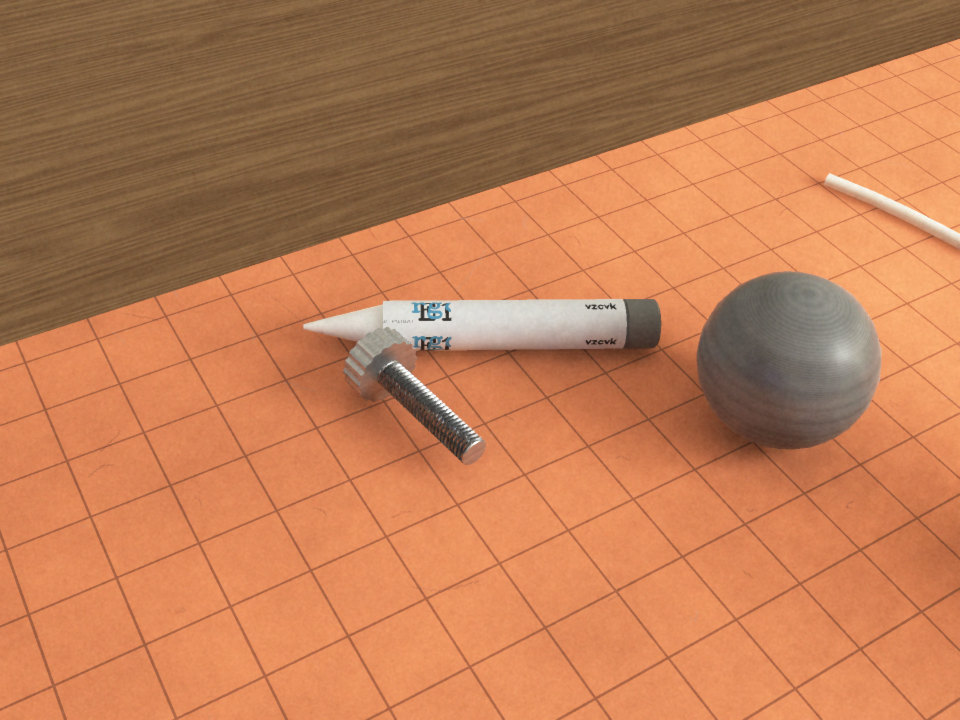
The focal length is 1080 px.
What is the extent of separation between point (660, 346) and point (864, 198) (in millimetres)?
132

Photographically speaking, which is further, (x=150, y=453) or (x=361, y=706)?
(x=150, y=453)

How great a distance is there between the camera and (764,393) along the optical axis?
0.323m

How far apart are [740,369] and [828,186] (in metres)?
0.171

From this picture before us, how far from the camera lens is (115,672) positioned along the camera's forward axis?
0.951 feet

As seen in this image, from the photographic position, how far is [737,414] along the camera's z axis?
33.3cm

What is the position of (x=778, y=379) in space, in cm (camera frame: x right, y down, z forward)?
(8.8, 0.6, 32.0)

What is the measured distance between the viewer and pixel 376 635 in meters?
0.301

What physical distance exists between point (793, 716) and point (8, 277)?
125.5cm

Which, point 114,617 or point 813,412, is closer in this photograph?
point 114,617

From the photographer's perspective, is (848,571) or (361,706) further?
(848,571)

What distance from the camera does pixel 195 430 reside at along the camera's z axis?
0.351 meters

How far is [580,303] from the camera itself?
0.377 meters

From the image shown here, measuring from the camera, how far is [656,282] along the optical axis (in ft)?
1.358

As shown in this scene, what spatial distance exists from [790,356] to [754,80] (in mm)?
1544

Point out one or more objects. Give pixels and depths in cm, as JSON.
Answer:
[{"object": "bolt", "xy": [391, 376], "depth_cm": 35.1}]

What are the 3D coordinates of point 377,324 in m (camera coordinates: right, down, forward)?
(-0.035, -0.012, 0.370)

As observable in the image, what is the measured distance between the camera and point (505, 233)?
43.1cm
